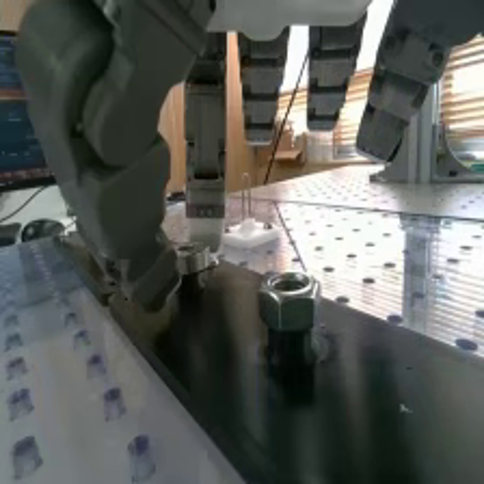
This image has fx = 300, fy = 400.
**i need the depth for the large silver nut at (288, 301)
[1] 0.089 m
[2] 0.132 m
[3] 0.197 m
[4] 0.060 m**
[1]

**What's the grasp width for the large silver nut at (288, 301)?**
0.018 m

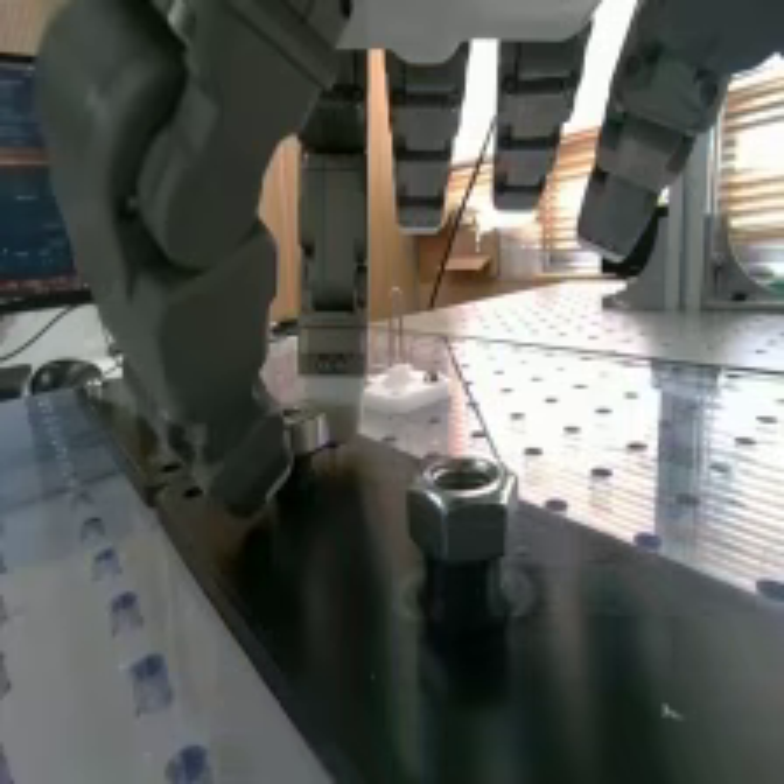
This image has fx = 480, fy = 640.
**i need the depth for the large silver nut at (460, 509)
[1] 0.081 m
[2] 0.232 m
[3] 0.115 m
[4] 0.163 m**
[1]

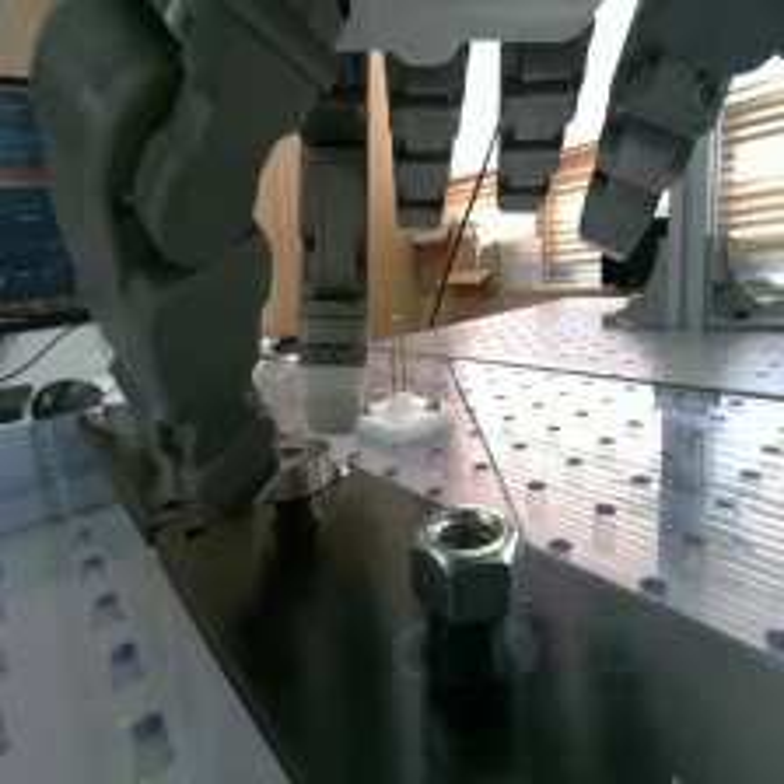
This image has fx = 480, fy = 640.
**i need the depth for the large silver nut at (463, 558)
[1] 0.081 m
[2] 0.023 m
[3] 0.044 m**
[1]

